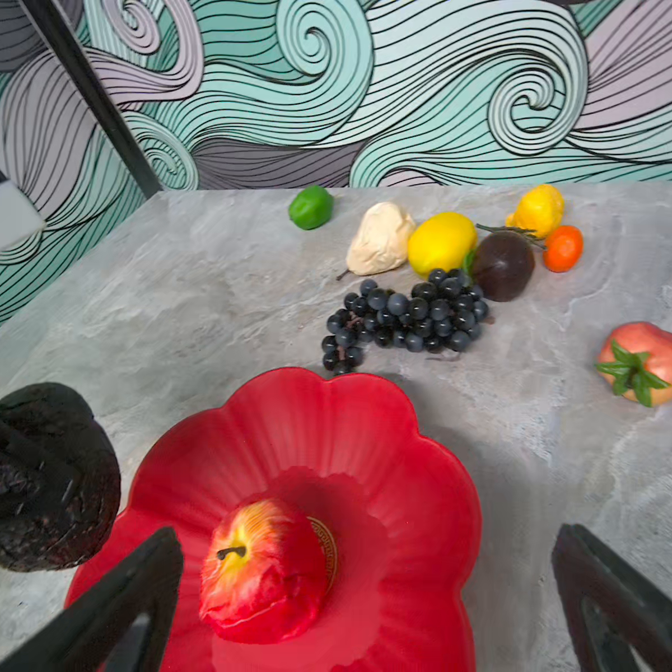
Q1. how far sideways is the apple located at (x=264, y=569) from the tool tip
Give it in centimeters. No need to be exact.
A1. About 5 cm to the left, I think.

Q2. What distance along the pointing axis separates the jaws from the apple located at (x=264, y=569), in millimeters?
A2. Approximately 66 mm.

